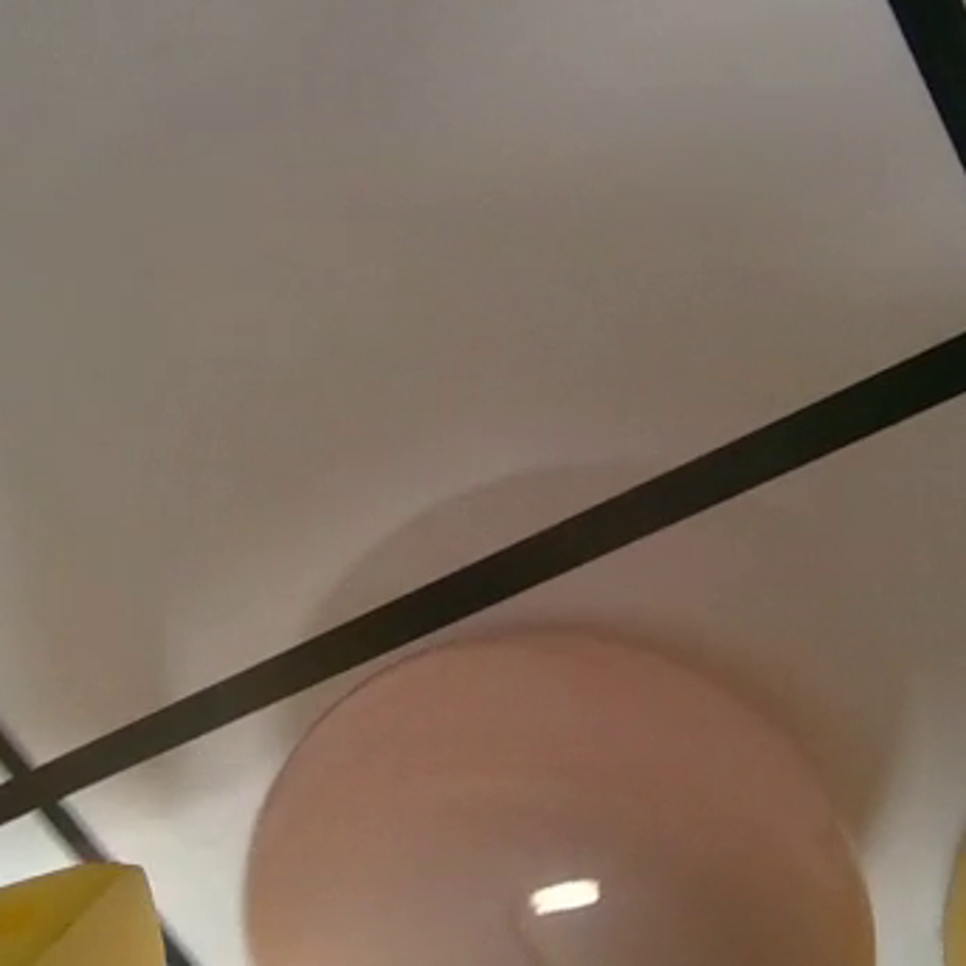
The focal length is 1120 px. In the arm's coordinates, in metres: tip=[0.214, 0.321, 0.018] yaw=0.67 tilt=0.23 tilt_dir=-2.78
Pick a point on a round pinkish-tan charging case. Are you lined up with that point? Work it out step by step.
Round pinkish-tan charging case: at (561, 908)
Going straight down, the gripper lands at: (550, 915)
Gap right in the picture ≈ 0.002 m
Gap up in the picture ≈ 0.006 m
Picture right, in the arm's axes = (cos(yaw), sin(yaw)) = (cos(0.67), sin(0.67)) = (0.784, 0.621)
Picture up, in the arm's axes = (-sin(yaw), cos(yaw)) = (-0.621, 0.784)
Move = gap right × picture right + gap up × picture up = 0.002 × (0.784, 0.621) + 0.006 × (-0.621, 0.784) = (-0.002, 0.006) m
New position = tip + move = (0.214, 0.321) + (-0.002, 0.006) = (0.212, 0.327) m
Length of the move = √((-0.002)² + 0.006²) = 0.006 m
Lined up (within 0.02 m)? 0.006 < 0.02, so yes
